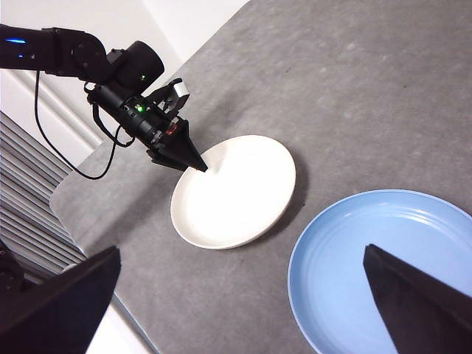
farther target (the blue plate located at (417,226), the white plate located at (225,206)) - The white plate.
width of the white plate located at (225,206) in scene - 19.1 cm.
